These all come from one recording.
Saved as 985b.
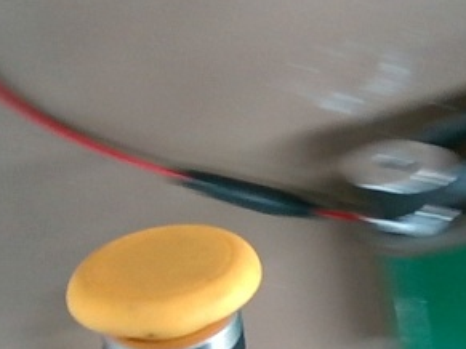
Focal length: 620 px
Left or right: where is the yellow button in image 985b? Left.
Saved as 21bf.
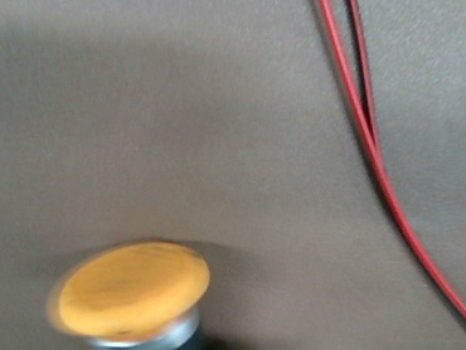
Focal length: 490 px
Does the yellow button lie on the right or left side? Left.
